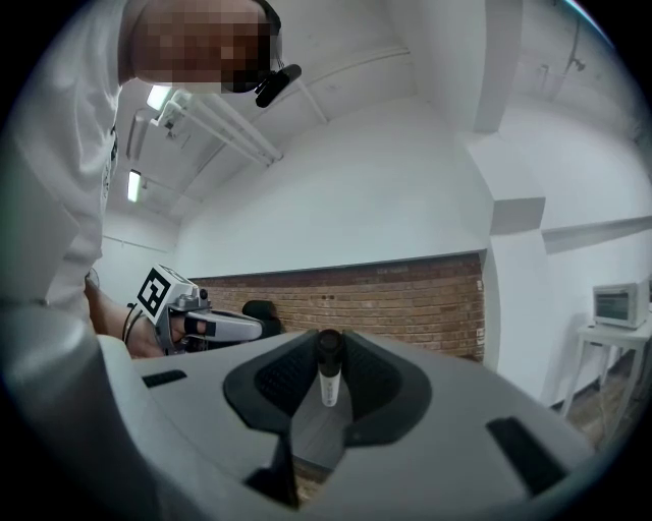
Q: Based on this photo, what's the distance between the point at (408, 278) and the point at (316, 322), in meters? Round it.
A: 0.78 meters
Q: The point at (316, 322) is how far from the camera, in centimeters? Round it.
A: 120 centimeters
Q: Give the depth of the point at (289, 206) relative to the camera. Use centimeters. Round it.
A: 139 centimeters
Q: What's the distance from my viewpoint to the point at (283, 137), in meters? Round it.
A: 1.68 meters
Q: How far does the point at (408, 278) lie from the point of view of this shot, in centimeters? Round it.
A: 97 centimeters
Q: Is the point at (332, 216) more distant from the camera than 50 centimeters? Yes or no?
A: yes
